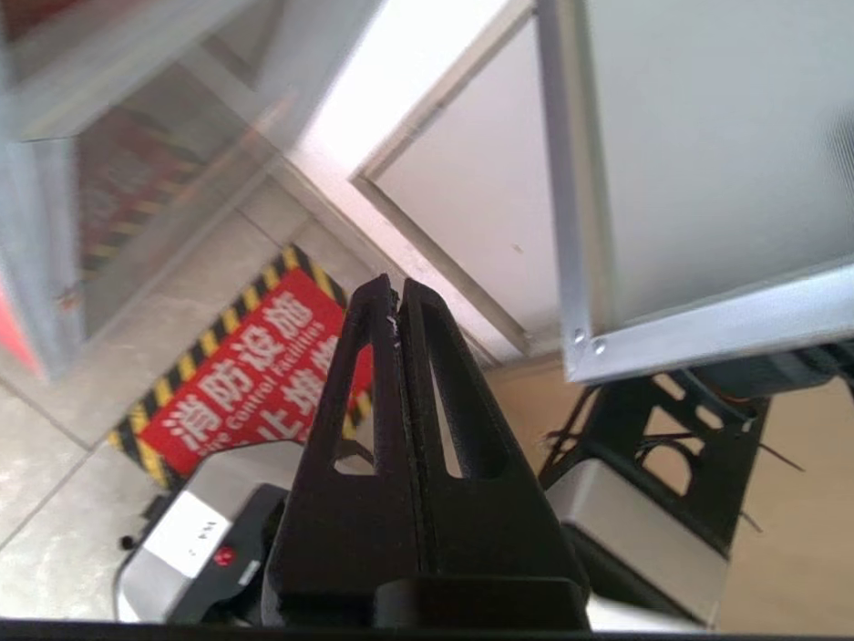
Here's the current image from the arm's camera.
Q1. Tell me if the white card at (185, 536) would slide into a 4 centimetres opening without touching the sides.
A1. Nope.

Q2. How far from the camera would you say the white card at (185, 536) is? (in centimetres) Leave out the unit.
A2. 95.1

